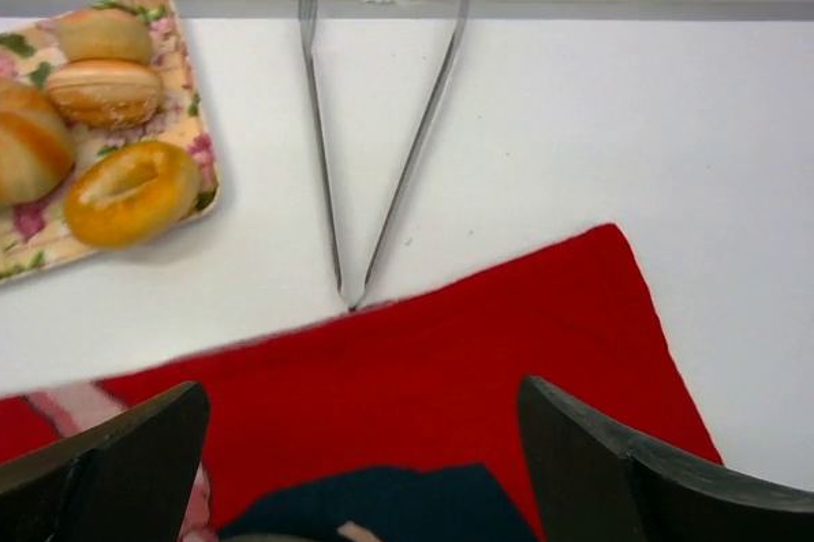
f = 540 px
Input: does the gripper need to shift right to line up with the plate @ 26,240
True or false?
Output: false
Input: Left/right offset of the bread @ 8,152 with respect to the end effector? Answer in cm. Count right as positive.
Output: -25.0
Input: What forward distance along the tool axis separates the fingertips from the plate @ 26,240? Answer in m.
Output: 0.234
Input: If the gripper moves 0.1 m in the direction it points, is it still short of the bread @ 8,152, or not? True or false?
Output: true
